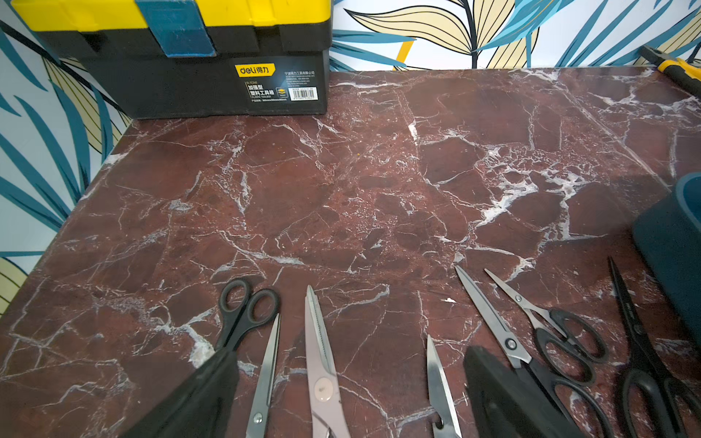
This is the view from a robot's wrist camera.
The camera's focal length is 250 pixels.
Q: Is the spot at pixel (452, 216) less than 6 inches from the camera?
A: no
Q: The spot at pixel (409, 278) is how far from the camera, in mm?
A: That's 268 millimeters.
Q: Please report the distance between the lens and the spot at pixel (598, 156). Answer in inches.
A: Close to 13.9 inches.
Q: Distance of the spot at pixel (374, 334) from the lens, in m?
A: It's roughly 0.241 meters from the lens.
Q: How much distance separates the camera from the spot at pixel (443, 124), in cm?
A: Approximately 39.2 centimeters.
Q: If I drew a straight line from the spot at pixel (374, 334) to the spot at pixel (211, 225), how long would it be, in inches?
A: About 9.0 inches apart.
